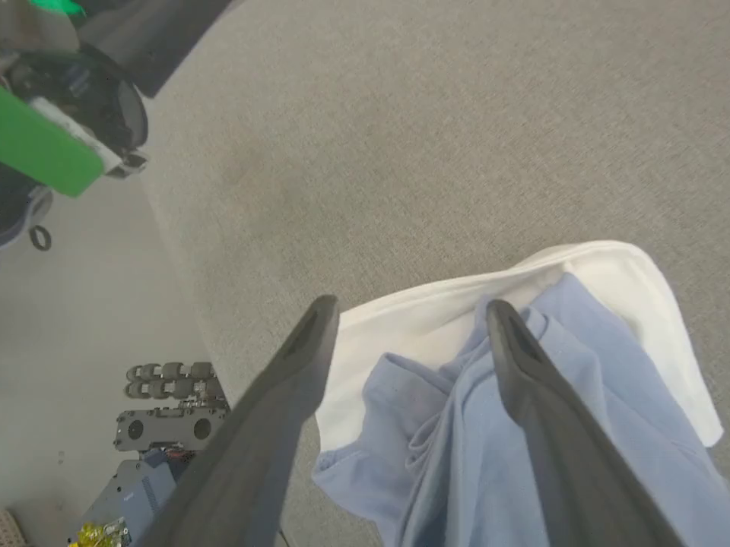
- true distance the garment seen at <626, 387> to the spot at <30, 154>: 24.6cm
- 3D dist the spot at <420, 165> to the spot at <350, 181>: 5.2cm
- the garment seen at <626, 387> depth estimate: 15.8cm
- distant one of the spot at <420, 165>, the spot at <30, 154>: the spot at <420, 165>
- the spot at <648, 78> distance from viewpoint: 22.6cm
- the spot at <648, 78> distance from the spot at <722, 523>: 25.1cm
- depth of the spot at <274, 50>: 34.8cm
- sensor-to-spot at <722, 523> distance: 13.5cm
